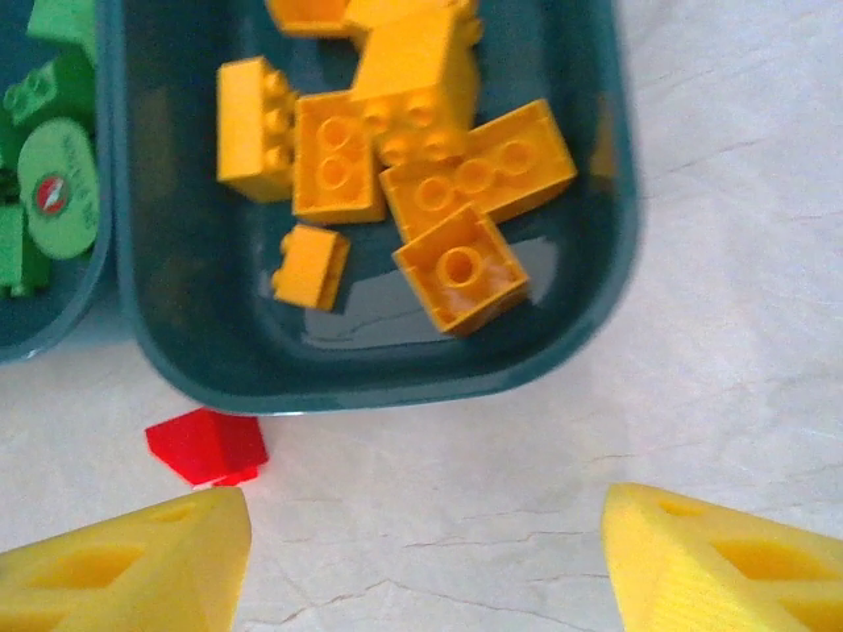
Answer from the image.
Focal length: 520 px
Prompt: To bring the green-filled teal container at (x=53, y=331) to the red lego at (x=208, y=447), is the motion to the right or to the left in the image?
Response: Right.

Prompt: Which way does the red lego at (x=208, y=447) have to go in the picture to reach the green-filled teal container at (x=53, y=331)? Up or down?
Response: Up.

